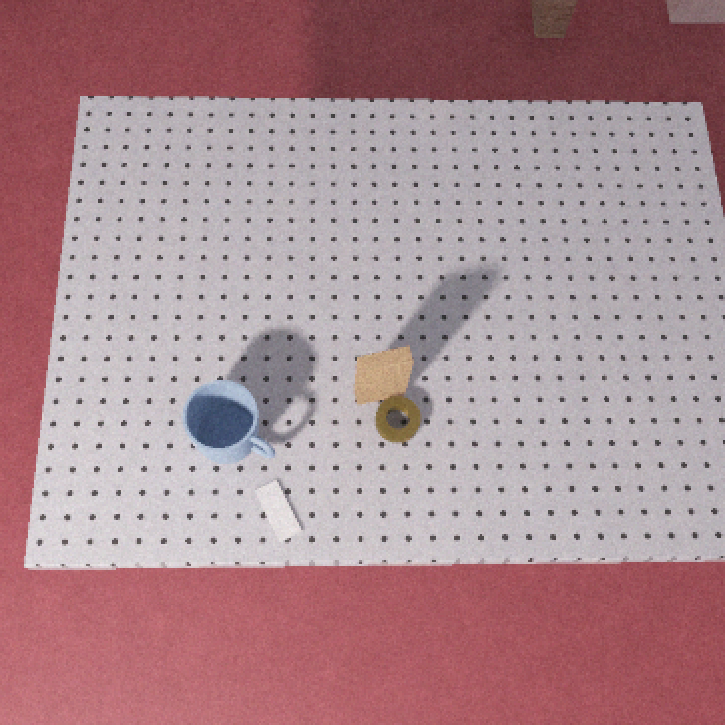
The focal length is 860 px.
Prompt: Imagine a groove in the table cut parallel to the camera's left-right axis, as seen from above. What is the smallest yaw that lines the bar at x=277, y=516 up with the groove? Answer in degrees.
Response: 62 degrees

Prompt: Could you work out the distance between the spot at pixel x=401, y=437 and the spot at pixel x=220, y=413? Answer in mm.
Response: 244 millimetres

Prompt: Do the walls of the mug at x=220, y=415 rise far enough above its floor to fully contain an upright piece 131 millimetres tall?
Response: no

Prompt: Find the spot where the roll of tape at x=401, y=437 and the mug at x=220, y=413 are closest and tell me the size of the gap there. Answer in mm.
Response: 142 millimetres

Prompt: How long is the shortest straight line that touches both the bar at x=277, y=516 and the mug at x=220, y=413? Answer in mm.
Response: 32 millimetres

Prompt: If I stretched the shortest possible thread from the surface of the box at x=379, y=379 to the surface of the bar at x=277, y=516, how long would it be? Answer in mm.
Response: 149 millimetres

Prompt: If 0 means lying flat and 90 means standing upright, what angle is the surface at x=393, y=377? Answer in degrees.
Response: 90 degrees

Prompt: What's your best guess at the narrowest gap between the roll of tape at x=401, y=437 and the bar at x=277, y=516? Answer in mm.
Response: 150 millimetres

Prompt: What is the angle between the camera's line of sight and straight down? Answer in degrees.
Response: 22 degrees

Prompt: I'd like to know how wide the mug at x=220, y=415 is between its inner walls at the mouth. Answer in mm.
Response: 84 millimetres

